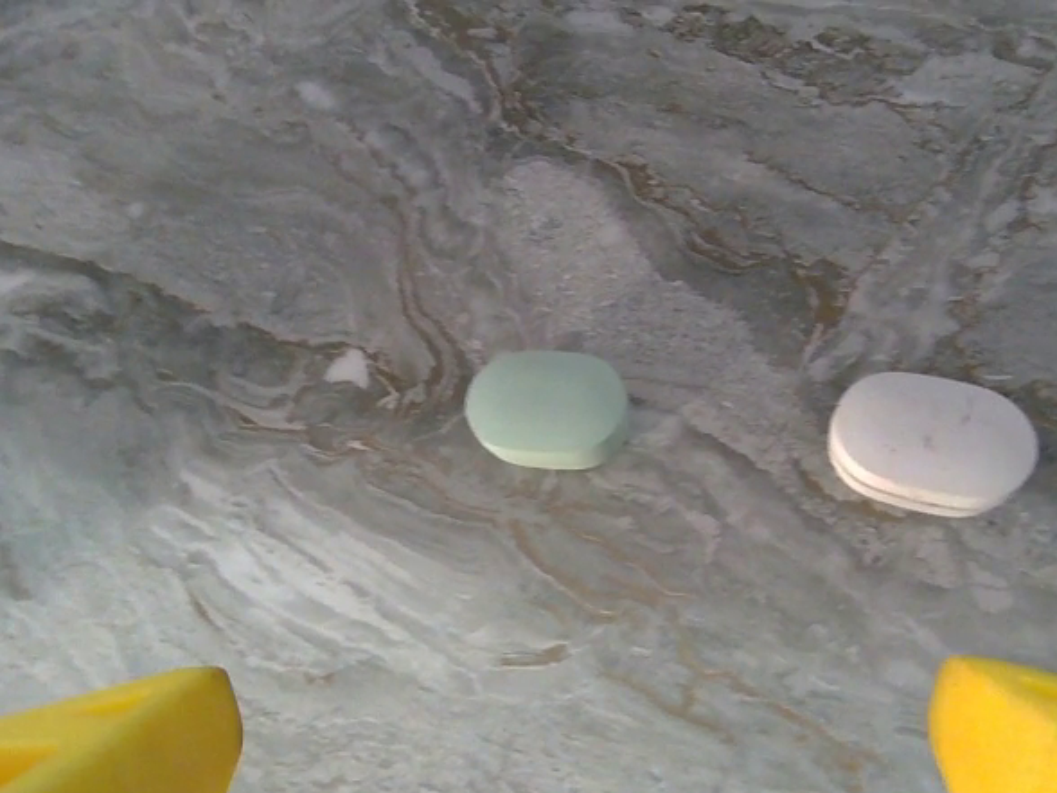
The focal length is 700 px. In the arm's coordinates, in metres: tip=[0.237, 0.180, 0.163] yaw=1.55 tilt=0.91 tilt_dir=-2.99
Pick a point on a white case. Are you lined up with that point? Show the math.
White case: pixel (933, 445)
Going straight down, the gripper lands at: (683, 738)
Offset right in the picture ~ 0.085 m
Offset up in the picture ~ 0.081 m
Picture right, in the arm's axes = (cos(yaw), sin(yaw)) = (cos(1.55), sin(1.55)) = (0.021, 1.000)
Picture up, in the arm's axes = (-sin(yaw), cos(yaw)) = (-1.000, 0.021)
Move = offset right * picture right + offset up * picture up = 0.085 * (0.021, 1.000) + 0.081 * (-1.000, 0.021) = (-0.079, 0.087) m
Goal = tip + move = (0.237, 0.180) + (-0.079, 0.087) = (0.158, 0.267) m
Distance to move = sqrt((-0.079)**2 + 0.087**2) = 0.118 m
Lined up (within 0.02 m)? 0.118 >= 0.02, so no
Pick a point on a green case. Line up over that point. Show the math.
Green case: pixel (549, 407)
Going straight down, the gripper lands at: (683, 738)
Offset right in the picture ~ -0.037 m
Offset up in the picture ~ 0.109 m
Picture right, in the arm's axes = (cos(yaw), sin(yaw)) = (cos(1.55), sin(1.55)) = (0.021, 1.000)
Picture up, in the arm's axes = (-sin(yaw), cos(yaw)) = (-1.000, 0.021)
Move = offset right * picture right + offset up * picture up = -0.037 * (0.021, 1.000) + 0.109 * (-1.000, 0.021) = (-0.110, -0.035) m
Goal = tip + move = (0.237, 0.180) + (-0.110, -0.035) = (0.127, 0.145) m
Distance to move = sqrt((-0.110)**2 + (-0.035)**2) = 0.115 m
Lined up before the move (within 0.02 m)? 0.115 >= 0.02, so no
